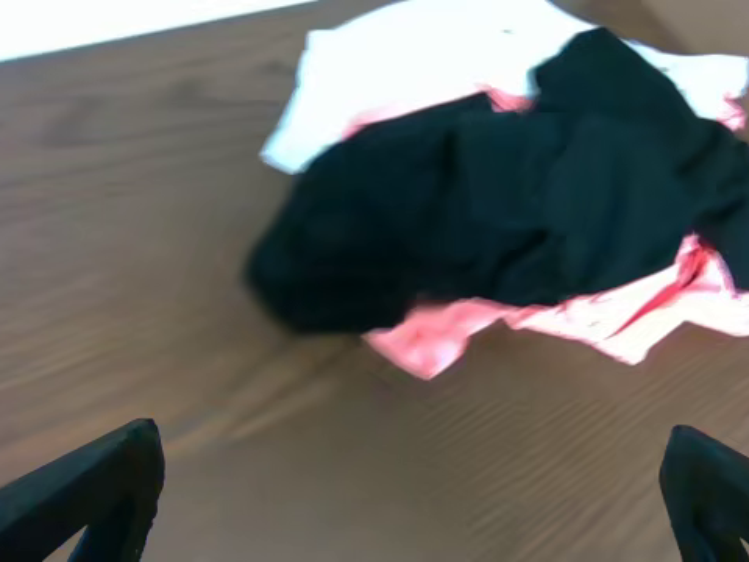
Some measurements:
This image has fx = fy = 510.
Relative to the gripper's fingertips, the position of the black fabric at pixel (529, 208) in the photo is higher.
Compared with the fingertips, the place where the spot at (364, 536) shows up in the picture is lower.
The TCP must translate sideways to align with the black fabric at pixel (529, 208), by 5.9 cm right.
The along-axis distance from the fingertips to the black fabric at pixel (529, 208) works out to 17.8 cm.
